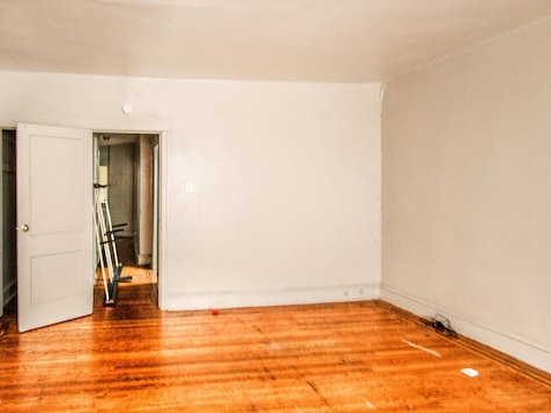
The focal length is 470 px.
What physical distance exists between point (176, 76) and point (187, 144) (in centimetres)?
74

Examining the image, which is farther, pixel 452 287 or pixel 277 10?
pixel 452 287

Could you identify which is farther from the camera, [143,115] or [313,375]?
[143,115]

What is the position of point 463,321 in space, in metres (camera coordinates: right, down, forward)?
(1.69, 1.03, 4.14)

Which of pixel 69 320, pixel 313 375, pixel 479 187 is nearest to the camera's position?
pixel 313 375

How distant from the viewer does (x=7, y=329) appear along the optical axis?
449 centimetres

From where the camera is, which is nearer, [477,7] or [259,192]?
[477,7]

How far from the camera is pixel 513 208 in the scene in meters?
3.59

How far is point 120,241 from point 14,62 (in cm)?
706

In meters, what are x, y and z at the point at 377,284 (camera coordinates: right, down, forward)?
(1.24, 0.95, 5.64)

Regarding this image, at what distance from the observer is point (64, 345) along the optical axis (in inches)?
158

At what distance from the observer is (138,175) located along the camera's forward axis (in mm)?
9766

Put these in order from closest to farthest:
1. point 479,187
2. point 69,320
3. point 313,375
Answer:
1. point 313,375
2. point 479,187
3. point 69,320

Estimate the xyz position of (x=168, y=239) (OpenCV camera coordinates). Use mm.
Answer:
(-1186, 364, 5178)

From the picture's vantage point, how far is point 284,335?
14.0 ft

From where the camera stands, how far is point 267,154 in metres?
5.39

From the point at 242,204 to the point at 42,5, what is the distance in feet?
9.28

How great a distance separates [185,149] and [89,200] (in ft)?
3.75

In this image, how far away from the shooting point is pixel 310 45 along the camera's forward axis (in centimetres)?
399

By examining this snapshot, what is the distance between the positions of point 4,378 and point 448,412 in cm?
294

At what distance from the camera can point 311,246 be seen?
18.0 ft

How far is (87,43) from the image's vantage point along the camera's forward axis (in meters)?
3.93

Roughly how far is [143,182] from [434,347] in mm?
6540
